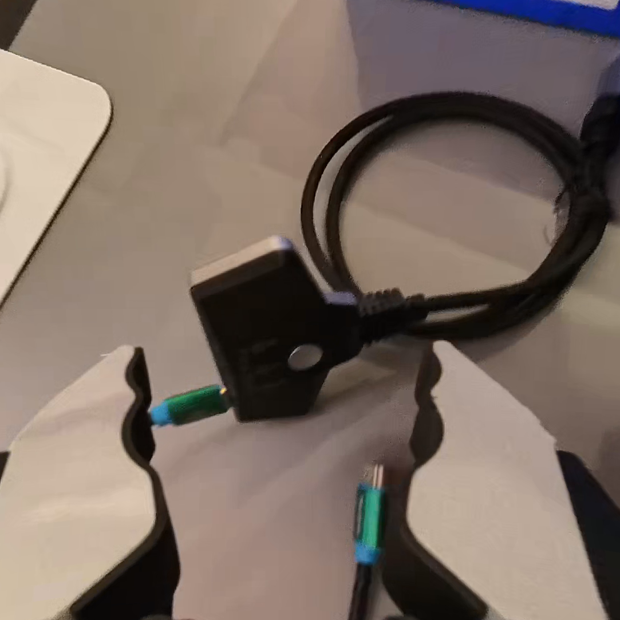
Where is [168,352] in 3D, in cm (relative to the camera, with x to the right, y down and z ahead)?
(-8.2, 2.6, 26.1)

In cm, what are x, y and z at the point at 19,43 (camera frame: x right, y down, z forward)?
(-22.7, -20.2, 38.2)

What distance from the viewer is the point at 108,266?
11.48 inches

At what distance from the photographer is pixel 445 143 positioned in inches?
10.49

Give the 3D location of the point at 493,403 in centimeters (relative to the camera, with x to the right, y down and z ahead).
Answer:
(3.9, 2.1, 9.9)

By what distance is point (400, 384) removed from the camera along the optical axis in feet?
0.74

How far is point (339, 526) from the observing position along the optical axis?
0.21 m

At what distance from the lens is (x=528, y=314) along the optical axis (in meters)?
0.22

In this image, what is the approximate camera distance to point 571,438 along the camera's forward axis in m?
0.20

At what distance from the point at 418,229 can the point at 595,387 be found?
0.367ft

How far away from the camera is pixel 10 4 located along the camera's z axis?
1.312 ft

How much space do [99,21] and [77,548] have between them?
40.8 cm

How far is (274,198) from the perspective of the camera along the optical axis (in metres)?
0.28

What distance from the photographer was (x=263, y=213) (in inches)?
10.96
